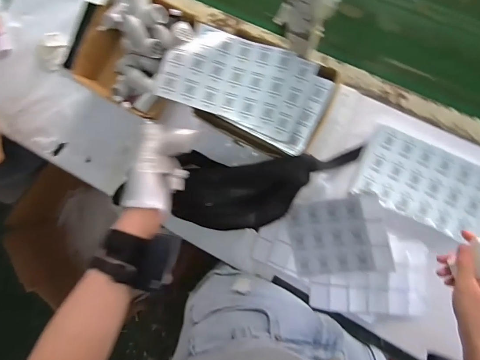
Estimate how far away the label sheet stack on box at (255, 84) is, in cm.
51.7
